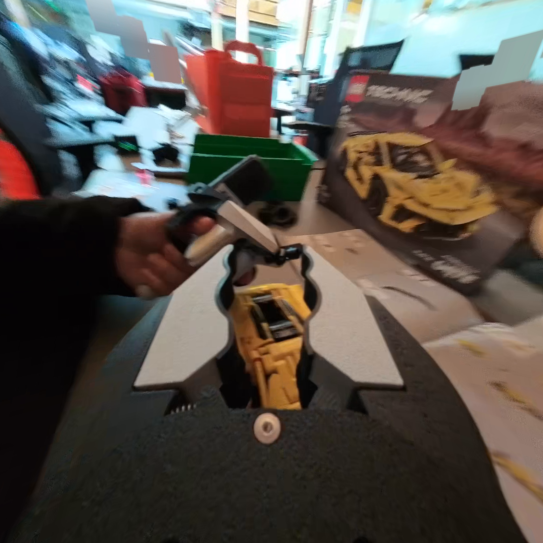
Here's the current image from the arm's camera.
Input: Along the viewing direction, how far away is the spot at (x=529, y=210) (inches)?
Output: 11.1
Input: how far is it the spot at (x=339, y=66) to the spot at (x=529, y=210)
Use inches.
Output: 52.4
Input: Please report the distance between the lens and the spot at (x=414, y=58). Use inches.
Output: 149.1
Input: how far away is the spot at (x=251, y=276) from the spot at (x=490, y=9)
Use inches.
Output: 210.9
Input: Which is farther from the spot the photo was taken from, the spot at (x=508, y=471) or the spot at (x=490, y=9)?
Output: spot at (x=490, y=9)
